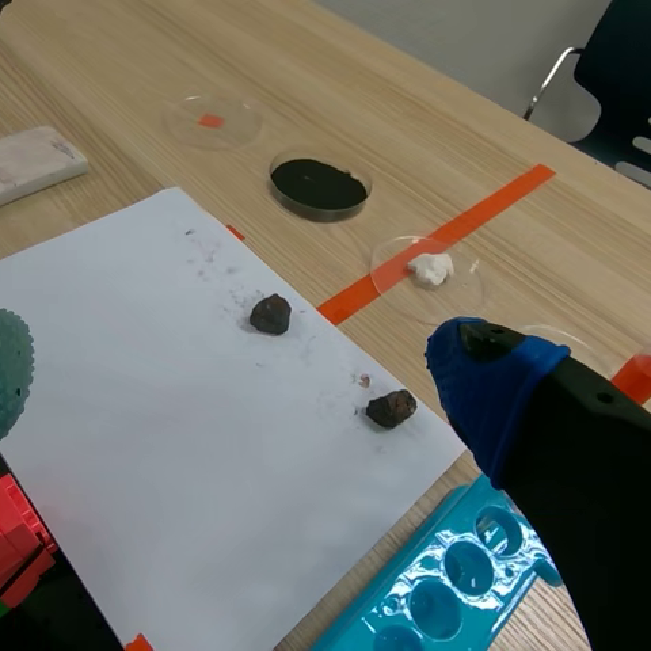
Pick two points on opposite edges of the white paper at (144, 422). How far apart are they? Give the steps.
Physical size ≈ 21.3 cm
Opposite edges: (46, 523), (283, 281)
Apparent size = √((283 − 46)² + (523 − 281)²) = 339 px
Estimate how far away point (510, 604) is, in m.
0.25
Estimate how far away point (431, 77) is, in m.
0.62
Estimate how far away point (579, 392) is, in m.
0.08
